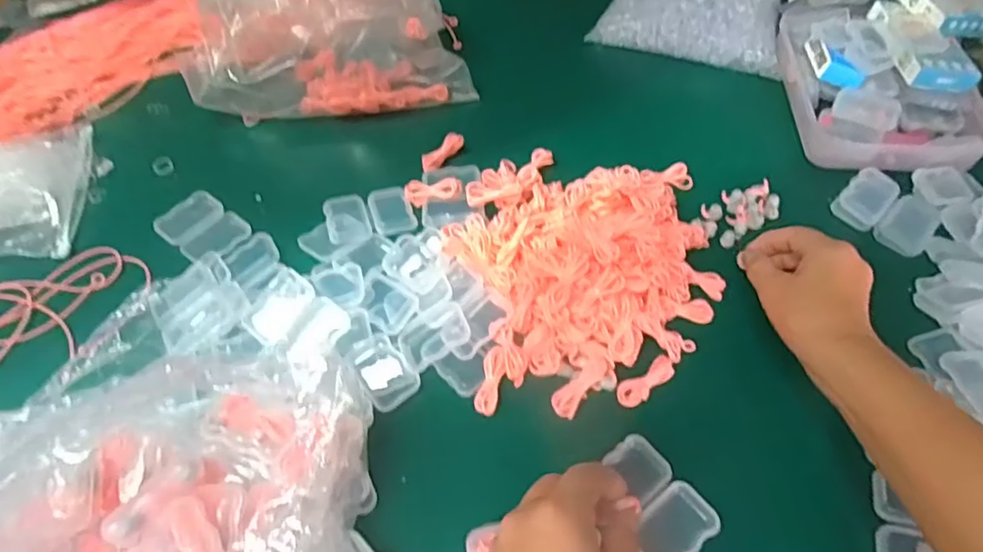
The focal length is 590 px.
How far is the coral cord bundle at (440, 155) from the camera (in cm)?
57.6
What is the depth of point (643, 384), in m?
0.425
